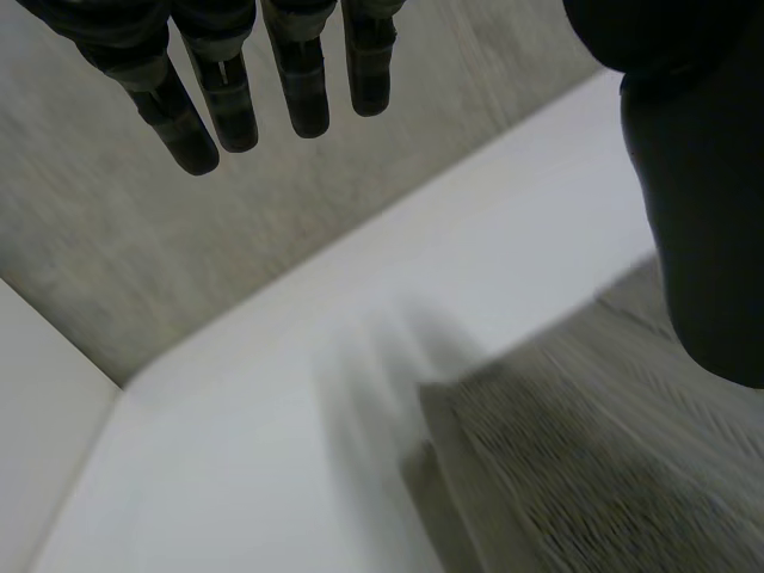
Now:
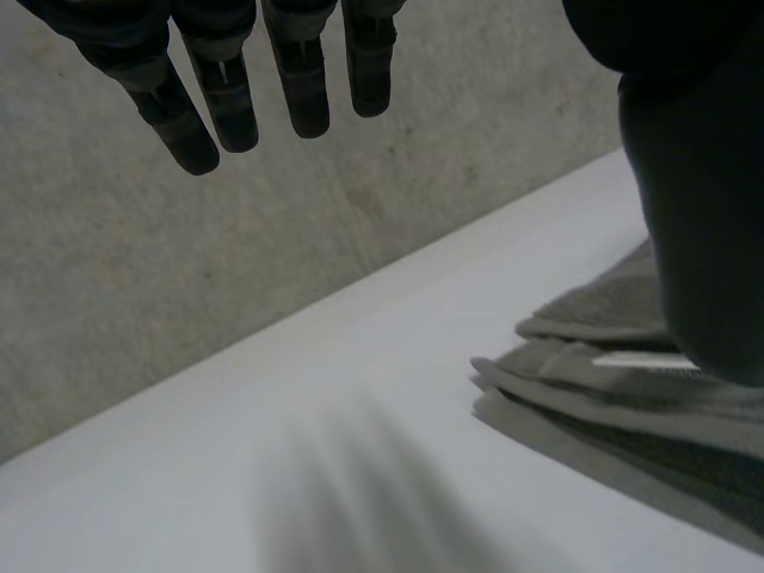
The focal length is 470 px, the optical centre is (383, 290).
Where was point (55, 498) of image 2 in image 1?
[210, 401]
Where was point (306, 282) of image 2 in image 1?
[430, 149]
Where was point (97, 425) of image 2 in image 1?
[230, 323]
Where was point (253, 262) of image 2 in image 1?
[368, 130]
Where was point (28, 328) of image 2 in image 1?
[145, 228]
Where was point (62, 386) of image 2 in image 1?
[189, 285]
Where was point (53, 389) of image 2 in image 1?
[181, 289]
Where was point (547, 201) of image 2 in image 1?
out of view
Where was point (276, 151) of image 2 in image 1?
out of view
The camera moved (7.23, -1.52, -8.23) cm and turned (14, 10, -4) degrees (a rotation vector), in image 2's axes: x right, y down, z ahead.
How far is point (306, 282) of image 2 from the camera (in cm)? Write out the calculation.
Same point in image 1: (430, 149)
Lens distortion: small
Corrected for the turn = (430, 149) rotated by (-14, -10, 4) degrees = (353, 269)
Disparity in x = 353 - 306 = 47 px
Pixels from centre = 353 - 383 = -30 px
Depth = (focal length * move right - pixels from centre * move ahead) / disparity = (470 * 7.23 - (-30) * (-8.23)) / 47 = (3398.1 - 246.9) / 47 = 3151.2 / 47 = 67.0 cm
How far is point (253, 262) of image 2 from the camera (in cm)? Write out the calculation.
Same point in image 1: (368, 130)
Lens distortion: small
Corrected for the turn = (368, 130) rotated by (-14, -10, 4) degrees = (294, 245)
Disparity in x = 294 - 253 = 41 px
Pixels from centre = 294 - 383 = -89 px
Depth = (focal length * move right - pixels from centre * move ahead) / disparity = (470 * 7.23 - (-89) * (-8.23)) / 41 = (3398.1 - 732.47) / 41 = 2665.63 / 41 = 65.0 cm
